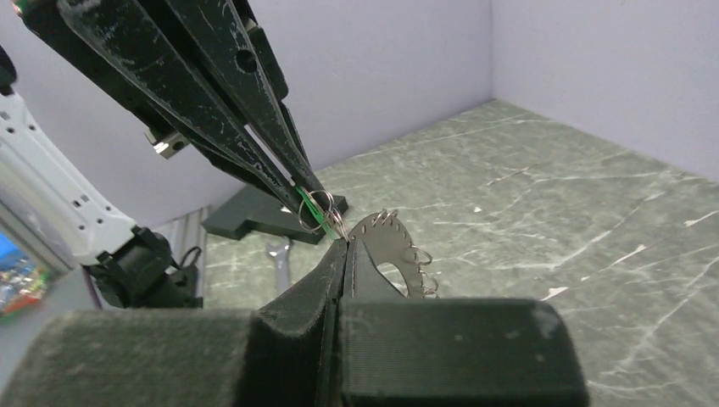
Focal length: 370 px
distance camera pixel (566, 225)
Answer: 487 mm.
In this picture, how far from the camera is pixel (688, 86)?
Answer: 476 mm.
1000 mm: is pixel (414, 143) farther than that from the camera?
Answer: No.
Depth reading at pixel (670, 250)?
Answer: 416 mm.
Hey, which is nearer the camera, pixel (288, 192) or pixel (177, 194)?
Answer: Pixel (288, 192).
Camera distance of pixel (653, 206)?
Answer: 476 mm.
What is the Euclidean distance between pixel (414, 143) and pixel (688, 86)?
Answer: 445 mm.
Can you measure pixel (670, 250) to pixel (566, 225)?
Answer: 110 mm.
